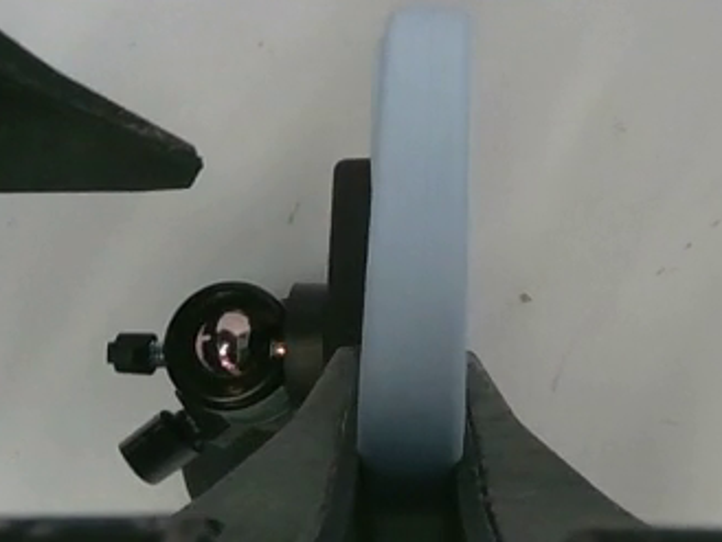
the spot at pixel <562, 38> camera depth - 15 inches.
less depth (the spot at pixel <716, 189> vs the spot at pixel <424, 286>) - The spot at pixel <424, 286>.
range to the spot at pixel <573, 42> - 15 inches.
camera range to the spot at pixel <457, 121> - 4 inches.
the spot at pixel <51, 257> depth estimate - 15 inches.
